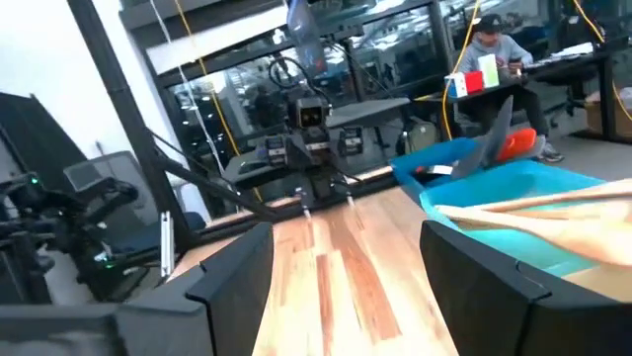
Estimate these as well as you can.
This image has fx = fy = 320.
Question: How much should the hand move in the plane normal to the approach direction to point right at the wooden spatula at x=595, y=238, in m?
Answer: right by 0.223 m / down by 0.087 m

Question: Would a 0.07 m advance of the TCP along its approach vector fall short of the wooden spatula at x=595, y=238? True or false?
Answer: true

